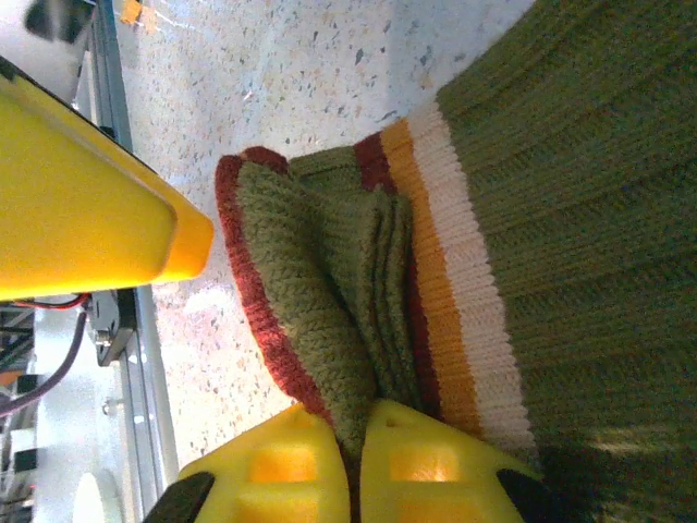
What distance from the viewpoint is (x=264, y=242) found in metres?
0.090

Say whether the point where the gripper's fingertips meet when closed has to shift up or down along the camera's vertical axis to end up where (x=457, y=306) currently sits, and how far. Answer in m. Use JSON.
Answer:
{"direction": "up", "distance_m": 0.026}

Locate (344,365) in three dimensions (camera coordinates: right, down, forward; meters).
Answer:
(-0.001, 0.019, 0.083)

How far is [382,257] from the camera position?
94 millimetres

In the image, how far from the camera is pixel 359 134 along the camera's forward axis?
12.2 cm

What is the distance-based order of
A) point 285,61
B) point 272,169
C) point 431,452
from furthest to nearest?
point 285,61
point 272,169
point 431,452

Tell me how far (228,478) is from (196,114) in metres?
0.203

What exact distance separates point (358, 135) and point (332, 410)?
0.255 ft

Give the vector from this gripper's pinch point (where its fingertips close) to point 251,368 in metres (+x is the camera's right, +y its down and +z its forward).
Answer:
(-0.039, 0.004, 0.068)

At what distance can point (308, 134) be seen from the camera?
141mm

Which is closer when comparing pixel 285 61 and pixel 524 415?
pixel 524 415

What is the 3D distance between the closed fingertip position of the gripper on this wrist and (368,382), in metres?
0.014

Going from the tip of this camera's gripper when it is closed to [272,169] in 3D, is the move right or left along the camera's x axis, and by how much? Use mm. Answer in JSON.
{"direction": "left", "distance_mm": 19}

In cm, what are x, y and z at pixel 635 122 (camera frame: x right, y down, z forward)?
(4.4, -2.2, 6.5)

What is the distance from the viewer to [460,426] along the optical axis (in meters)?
0.085

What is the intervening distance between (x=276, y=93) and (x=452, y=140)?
0.094 metres

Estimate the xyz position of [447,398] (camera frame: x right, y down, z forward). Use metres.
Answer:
(0.020, 0.027, 0.087)

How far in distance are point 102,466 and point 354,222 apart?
336 mm

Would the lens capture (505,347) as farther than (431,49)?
No

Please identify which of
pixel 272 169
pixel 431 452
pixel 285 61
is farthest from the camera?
pixel 285 61

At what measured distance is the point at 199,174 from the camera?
0.694ft

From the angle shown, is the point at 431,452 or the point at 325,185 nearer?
the point at 431,452

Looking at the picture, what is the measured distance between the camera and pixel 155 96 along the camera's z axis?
0.280m

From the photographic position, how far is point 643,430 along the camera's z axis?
6.4 centimetres

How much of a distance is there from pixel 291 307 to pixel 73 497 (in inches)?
17.90

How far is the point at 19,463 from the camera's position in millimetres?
608

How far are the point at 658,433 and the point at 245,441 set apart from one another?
6.4 centimetres
